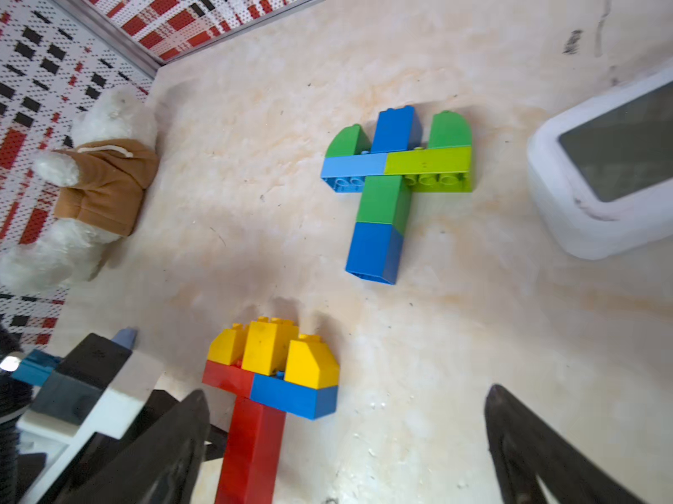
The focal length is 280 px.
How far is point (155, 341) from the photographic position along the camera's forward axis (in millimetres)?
370

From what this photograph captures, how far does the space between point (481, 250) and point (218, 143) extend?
1.268 ft

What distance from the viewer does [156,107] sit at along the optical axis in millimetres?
574

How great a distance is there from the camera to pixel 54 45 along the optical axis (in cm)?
55.2

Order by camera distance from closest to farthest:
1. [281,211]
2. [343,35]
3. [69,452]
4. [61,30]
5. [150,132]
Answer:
[69,452]
[281,211]
[343,35]
[150,132]
[61,30]

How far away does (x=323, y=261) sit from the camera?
0.273 m

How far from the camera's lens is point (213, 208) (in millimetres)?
385

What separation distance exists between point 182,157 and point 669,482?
0.584 meters

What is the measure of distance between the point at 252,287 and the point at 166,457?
238 millimetres

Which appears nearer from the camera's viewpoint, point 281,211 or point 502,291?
point 502,291

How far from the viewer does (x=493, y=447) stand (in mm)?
98

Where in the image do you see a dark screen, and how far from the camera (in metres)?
(633,152), 0.139 metres

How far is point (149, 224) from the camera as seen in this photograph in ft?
1.509

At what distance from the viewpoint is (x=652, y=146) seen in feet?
0.446

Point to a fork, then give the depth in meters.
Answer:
(271, 379), 0.228 meters

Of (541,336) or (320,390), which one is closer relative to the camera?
(541,336)

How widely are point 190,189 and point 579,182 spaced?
449 mm

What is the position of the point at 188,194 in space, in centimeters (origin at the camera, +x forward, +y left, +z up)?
(42.5, 22.2, 8.1)

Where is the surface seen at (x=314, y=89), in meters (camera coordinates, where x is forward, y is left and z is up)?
(0.348, 0.027, 0.188)
